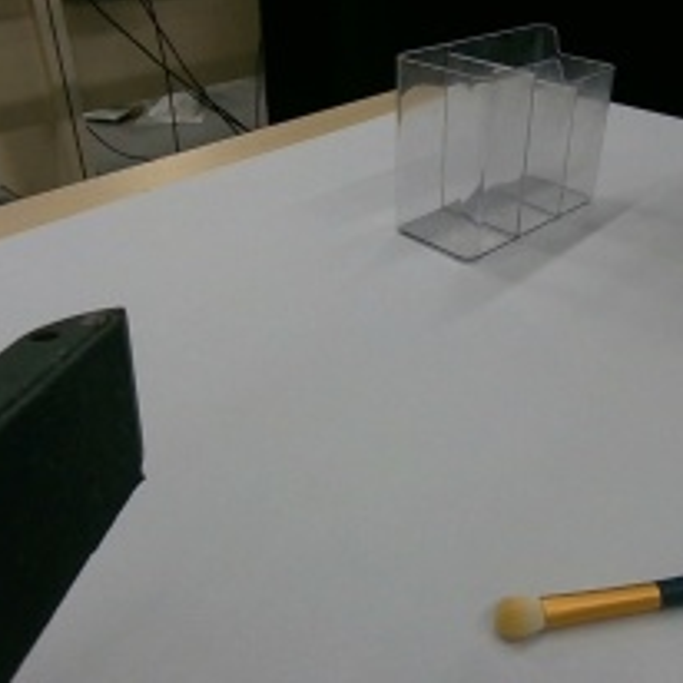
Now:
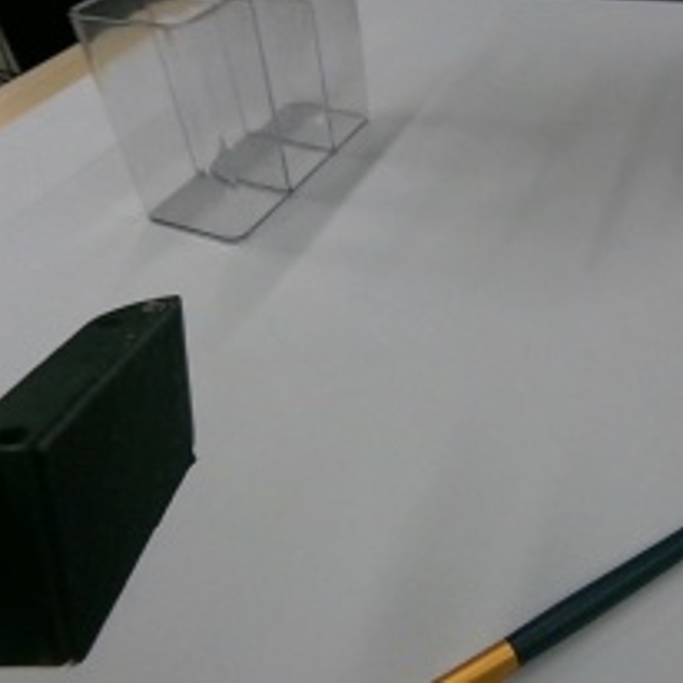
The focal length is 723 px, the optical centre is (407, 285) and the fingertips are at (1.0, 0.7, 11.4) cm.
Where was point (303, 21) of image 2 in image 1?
[567, 104]
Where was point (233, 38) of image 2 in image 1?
[507, 107]
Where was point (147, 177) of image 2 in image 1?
[405, 200]
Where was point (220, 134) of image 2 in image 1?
[472, 181]
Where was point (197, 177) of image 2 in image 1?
[440, 210]
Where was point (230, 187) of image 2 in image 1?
[470, 222]
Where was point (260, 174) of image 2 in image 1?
[493, 219]
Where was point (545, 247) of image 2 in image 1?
out of view
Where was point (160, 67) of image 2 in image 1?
[442, 119]
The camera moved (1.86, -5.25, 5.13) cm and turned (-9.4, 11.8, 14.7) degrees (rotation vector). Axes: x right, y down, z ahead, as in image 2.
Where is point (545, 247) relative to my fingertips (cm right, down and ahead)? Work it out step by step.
Same point in image 1: out of view, so can't triangulate
Depth: about 31.2 cm
Right of the camera = (x - centre x) * depth / focal length = (545 - 407) * 31.2 / 723 = 6.0 cm
Down from the camera = (y - centre y) * depth / focal length = (247 - 285) * 31.2 / 723 = -1.6 cm
From the fingertips = (right, down, depth) - fingertips = (6.0, -1.6, 31.2) - (1.0, 0.7, 11.4) = (5.0, -2.3, 19.8) cm
Between the fingers? no
